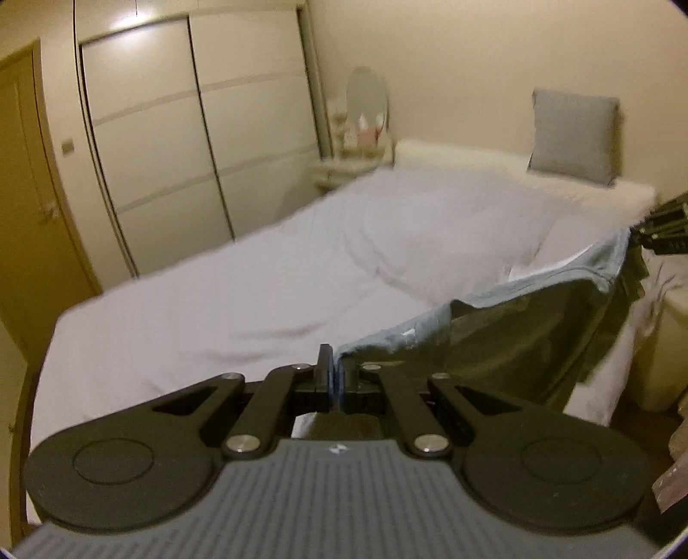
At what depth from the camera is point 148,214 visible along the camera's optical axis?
1748 millimetres

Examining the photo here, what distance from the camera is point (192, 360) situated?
678 mm

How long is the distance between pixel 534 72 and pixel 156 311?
1.75 metres

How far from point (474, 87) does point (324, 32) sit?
119.6 cm

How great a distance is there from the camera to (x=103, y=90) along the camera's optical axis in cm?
124.7

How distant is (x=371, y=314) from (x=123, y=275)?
176.7 centimetres

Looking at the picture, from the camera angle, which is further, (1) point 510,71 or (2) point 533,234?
(1) point 510,71

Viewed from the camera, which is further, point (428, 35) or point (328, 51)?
point (328, 51)

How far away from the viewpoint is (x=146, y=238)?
5.830 feet

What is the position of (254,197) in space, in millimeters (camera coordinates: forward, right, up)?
(2178, -624, 608)

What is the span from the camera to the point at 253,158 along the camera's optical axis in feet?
6.81

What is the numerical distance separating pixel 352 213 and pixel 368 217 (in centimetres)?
9.7

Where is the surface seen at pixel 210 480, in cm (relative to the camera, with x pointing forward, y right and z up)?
(4.6, -2.4, -3.5)

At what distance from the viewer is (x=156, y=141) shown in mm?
1640

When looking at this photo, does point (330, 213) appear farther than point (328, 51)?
No

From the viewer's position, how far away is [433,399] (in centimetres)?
8.4

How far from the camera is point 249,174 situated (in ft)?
6.89

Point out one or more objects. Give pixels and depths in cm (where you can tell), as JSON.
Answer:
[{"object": "white bed", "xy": [257, 293], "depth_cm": 89.7}, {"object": "grey striped shirt", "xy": [529, 326]}, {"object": "round mirror", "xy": [366, 102]}, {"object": "sliding wardrobe doors", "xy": [193, 128], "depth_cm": 176.5}, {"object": "grey cushion", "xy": [574, 135], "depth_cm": 94.5}]
